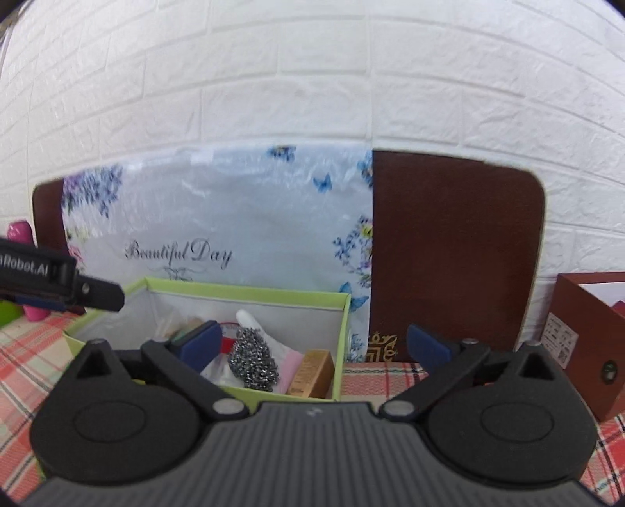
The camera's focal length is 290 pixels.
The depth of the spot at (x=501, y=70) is 24 centimetres.
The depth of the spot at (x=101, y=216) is 34 centimetres.
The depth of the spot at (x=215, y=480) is 3 centimetres.
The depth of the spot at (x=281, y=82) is 29 centimetres.
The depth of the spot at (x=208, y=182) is 30 centimetres.
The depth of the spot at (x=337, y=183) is 29 centimetres.
